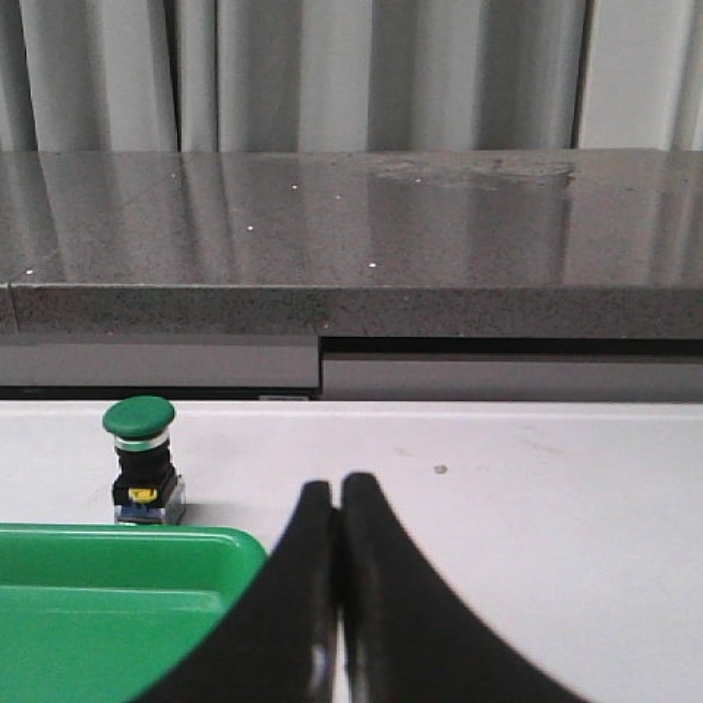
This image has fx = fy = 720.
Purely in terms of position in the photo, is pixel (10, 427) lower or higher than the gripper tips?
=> In the photo, pixel (10, 427) appears higher than the gripper tips.
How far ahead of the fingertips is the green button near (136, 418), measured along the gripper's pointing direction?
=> 0.25 metres or so.
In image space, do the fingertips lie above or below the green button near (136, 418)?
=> The fingertips appear below the green button near (136, 418) in the camera image.
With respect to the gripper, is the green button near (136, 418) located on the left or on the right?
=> Left.
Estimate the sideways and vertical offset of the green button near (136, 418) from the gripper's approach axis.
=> It's 0.11 metres left and 0.11 metres down in the gripper's frame.
